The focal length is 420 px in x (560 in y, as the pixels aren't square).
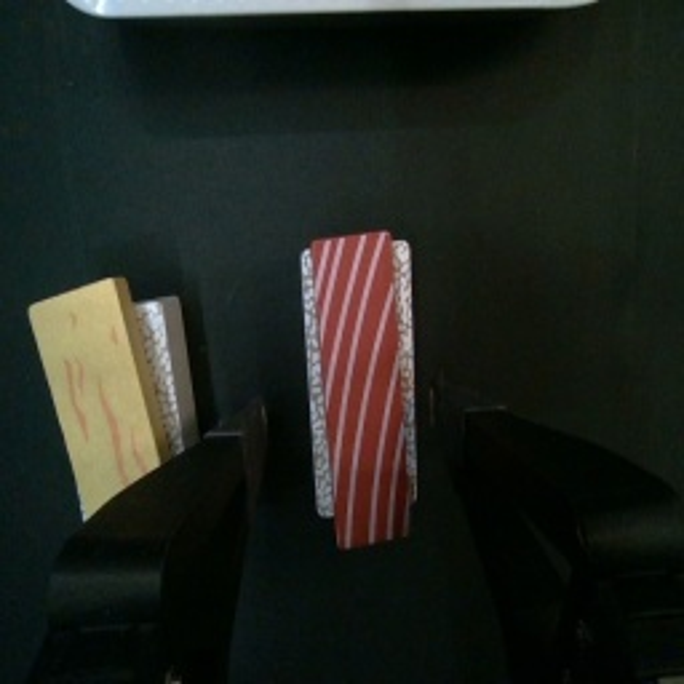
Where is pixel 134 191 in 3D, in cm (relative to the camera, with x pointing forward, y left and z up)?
(14.0, 7.0, 3.9)

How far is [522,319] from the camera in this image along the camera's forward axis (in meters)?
0.157

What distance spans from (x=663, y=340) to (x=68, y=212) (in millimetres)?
222

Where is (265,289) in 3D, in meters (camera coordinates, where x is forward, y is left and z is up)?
(0.148, 0.027, 0.015)

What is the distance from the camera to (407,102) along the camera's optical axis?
144 mm

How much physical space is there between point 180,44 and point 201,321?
0.226 ft

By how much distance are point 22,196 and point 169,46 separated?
0.201 ft

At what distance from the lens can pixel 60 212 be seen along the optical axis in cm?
13.9

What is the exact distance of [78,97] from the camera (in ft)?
0.443

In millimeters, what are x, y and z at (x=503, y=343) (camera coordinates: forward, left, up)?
(158, -60, 1)

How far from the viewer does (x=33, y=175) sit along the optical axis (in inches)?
5.39

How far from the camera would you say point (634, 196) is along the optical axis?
0.154 metres

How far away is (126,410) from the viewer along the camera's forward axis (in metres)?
0.125

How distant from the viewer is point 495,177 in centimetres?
14.9

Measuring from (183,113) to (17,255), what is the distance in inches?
2.62

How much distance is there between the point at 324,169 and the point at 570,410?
117 mm

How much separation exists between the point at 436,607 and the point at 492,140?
139 millimetres

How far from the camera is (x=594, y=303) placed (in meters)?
0.159
